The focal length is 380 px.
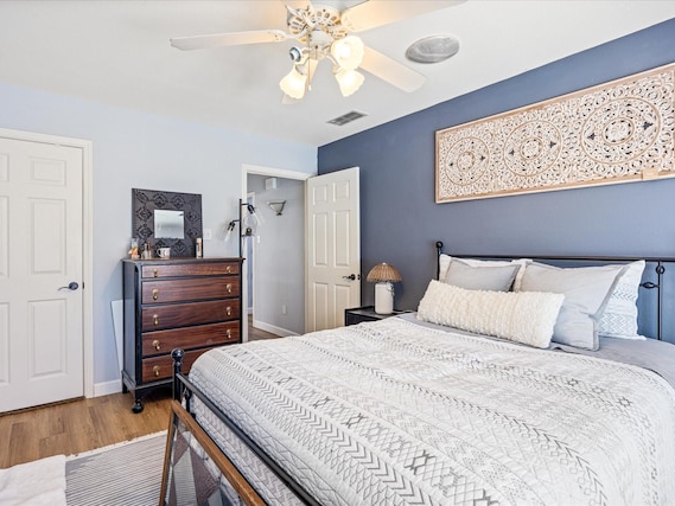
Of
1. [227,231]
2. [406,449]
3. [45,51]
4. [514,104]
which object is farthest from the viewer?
[227,231]

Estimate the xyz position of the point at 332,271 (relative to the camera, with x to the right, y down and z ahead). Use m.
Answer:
(-0.06, 0.21, 4.22)

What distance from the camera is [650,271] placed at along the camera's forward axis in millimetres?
2220

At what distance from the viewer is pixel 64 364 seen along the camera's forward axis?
3.04m

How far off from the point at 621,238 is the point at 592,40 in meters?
1.20

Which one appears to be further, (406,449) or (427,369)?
(427,369)

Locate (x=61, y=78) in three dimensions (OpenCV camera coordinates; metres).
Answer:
(-2.00, -1.26, 2.69)

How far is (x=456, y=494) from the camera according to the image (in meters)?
0.76

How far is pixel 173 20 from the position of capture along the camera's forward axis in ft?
6.57

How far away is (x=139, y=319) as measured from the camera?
113 inches

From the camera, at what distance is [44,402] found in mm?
2942

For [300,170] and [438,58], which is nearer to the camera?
[438,58]

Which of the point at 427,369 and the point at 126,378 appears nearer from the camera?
the point at 427,369

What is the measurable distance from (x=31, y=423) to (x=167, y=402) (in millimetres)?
896

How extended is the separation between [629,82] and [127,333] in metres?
3.95

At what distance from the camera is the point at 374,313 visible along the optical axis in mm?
3448

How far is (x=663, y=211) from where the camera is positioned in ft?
7.09

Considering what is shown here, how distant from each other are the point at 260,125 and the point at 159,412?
272cm

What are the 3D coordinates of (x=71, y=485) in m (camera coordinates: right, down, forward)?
(-1.39, 1.22, 1.95)

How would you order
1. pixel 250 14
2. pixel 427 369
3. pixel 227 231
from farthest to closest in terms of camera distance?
1. pixel 227 231
2. pixel 250 14
3. pixel 427 369

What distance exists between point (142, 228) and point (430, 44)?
275cm

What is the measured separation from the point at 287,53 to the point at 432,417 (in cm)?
224

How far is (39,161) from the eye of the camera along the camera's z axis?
2.93m
